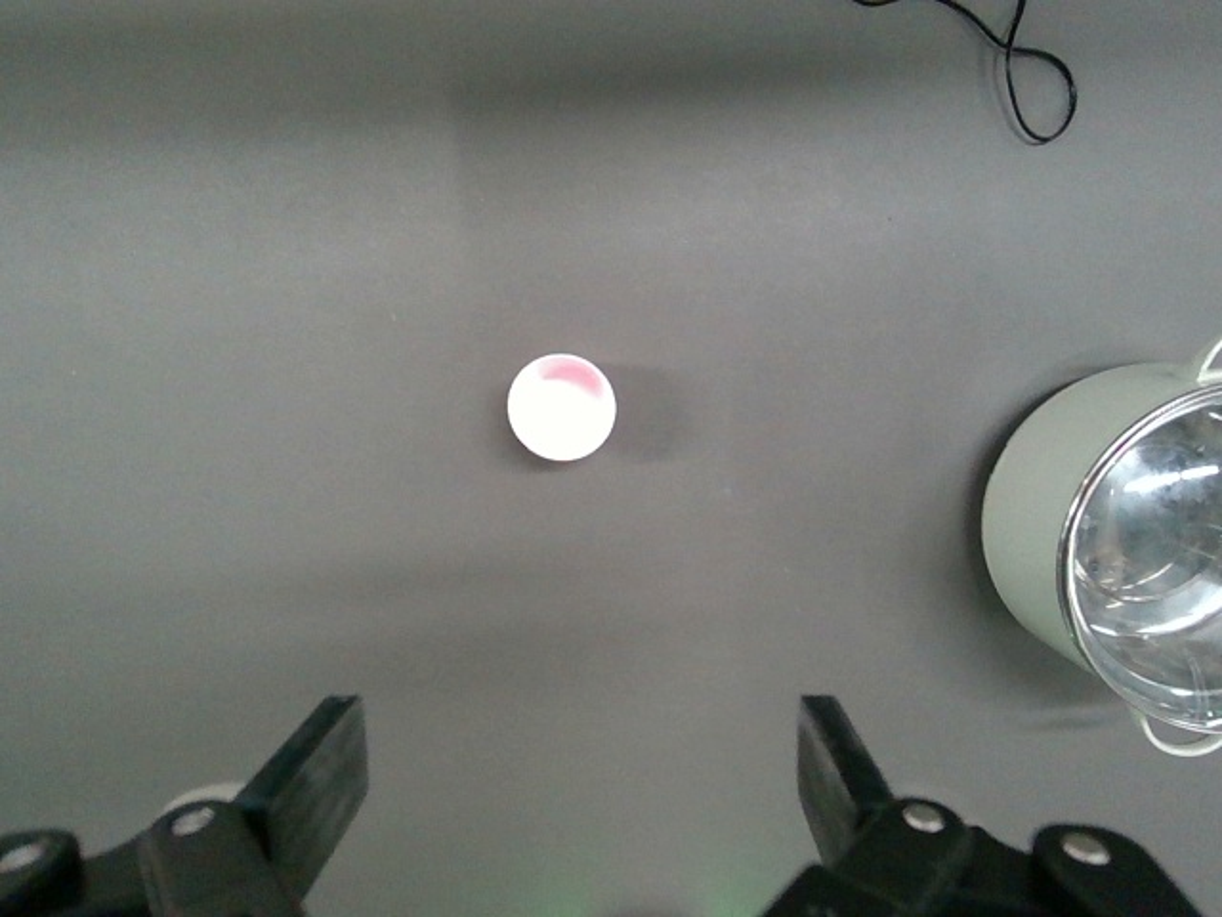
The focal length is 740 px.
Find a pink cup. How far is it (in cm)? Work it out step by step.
Position in the image: (562, 407)
Endpoints: (523, 368), (600, 445)
Size in pixels = sqrt((600 - 523)^2 + (445 - 368)^2) = 109 px
Physical size: about 8.5 cm
Depth = focal length * physical size / size in pixels = 740 * 8.5 / 109 = 57.7 cm
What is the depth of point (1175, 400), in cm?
49.1
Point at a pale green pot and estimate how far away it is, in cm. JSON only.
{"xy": [1108, 574], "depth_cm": 60.0}
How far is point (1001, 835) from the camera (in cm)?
67.3
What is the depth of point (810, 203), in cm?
57.9
